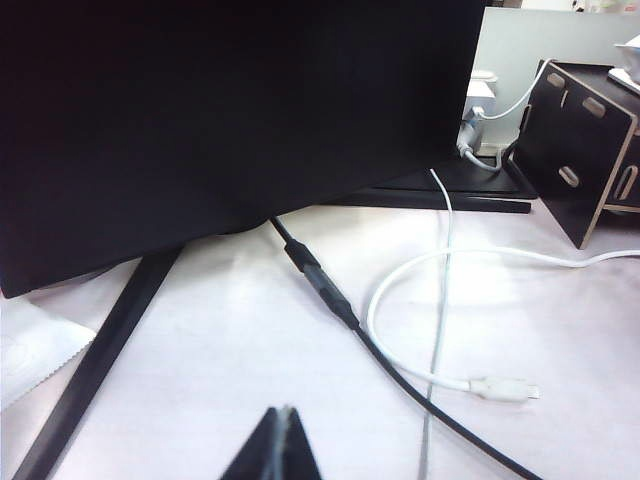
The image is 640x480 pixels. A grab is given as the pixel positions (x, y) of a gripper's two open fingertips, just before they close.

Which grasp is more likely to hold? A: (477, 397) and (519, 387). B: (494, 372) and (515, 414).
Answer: B

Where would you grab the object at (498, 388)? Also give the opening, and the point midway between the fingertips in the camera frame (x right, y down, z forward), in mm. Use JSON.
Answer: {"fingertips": [[487, 369], [505, 418]], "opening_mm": 34, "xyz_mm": [98, 88, 266]}

